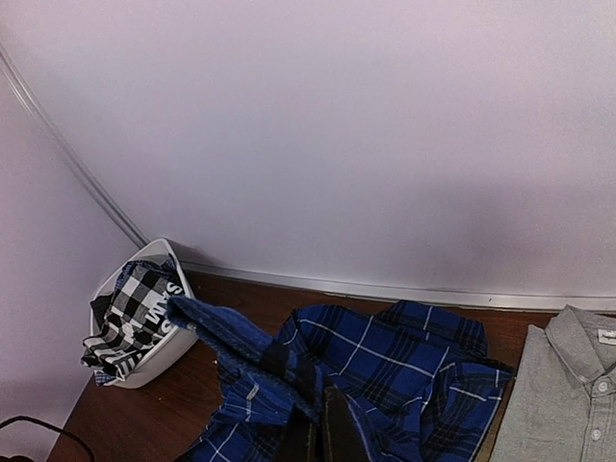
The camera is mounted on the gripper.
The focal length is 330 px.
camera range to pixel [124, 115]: 458 millimetres
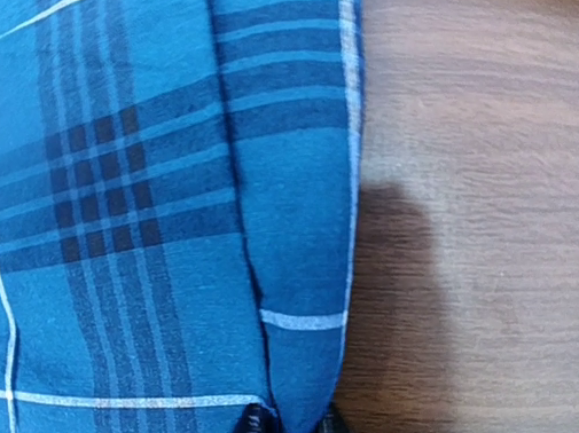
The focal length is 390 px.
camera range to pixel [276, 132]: 89 millimetres
